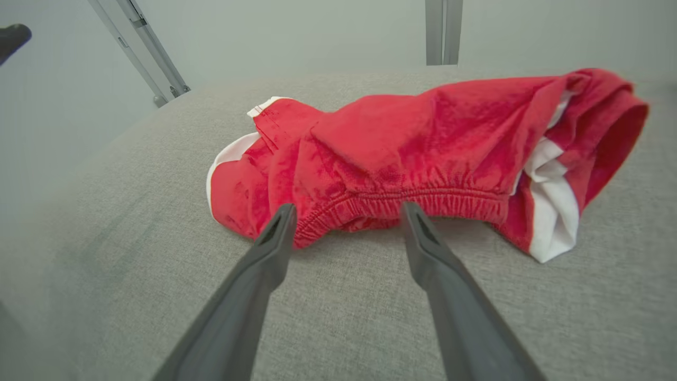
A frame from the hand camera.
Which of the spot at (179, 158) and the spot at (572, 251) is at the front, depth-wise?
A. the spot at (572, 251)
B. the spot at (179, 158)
A.

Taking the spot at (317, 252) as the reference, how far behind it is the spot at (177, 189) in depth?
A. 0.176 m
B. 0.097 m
B.

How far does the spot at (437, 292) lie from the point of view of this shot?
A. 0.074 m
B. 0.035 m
A.

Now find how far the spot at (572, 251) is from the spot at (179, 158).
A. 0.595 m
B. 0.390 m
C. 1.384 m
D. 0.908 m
B.

